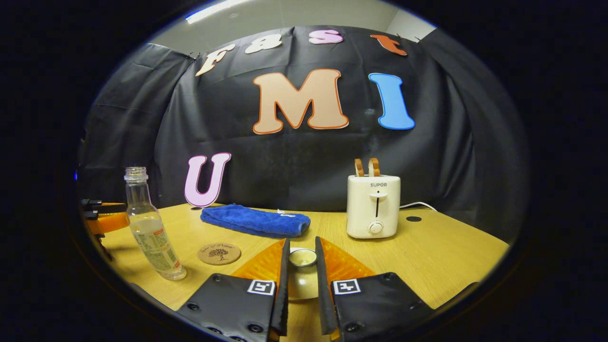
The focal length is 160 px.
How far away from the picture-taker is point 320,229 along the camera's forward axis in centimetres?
44.8

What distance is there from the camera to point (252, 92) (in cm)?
60.0

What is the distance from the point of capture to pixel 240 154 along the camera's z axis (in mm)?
667

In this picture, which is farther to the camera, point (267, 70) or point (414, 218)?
point (267, 70)

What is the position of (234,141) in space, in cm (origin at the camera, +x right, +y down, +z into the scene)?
(-33.0, -18.3, 66.3)

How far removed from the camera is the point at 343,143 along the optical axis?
0.590 meters

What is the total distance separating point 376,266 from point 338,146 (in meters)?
0.502

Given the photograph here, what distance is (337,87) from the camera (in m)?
0.548

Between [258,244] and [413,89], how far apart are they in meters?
0.955

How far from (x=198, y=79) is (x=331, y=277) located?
4.098 ft

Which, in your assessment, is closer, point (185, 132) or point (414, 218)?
point (414, 218)

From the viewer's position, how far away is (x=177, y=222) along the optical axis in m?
0.386

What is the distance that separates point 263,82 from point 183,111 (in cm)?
62.2

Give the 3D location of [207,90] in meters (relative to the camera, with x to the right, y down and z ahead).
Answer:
(-0.586, -0.587, 0.651)

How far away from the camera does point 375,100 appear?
543 mm

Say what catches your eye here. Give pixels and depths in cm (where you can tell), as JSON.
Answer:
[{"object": "teacup lid", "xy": [303, 258], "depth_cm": 11.1}, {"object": "folded blue towel", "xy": [255, 221], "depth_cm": 40.0}, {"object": "round cork coaster", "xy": [219, 253], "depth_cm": 24.7}, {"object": "white toaster", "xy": [373, 206], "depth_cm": 33.9}, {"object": "bottle", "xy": [153, 232]}]

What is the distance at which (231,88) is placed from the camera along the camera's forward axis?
0.618m

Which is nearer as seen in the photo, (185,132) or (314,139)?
(314,139)
